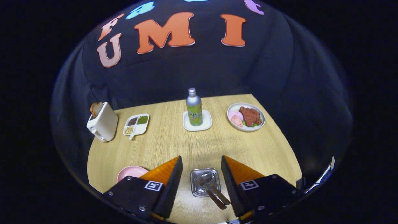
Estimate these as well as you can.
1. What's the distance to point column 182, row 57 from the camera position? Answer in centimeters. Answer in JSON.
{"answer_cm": 52.8}
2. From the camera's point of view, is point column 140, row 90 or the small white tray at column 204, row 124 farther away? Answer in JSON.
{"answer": "point column 140, row 90"}
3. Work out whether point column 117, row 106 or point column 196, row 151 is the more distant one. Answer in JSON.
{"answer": "point column 117, row 106"}
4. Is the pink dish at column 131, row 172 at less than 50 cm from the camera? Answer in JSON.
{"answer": true}
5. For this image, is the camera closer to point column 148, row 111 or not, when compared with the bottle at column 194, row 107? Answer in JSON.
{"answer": false}
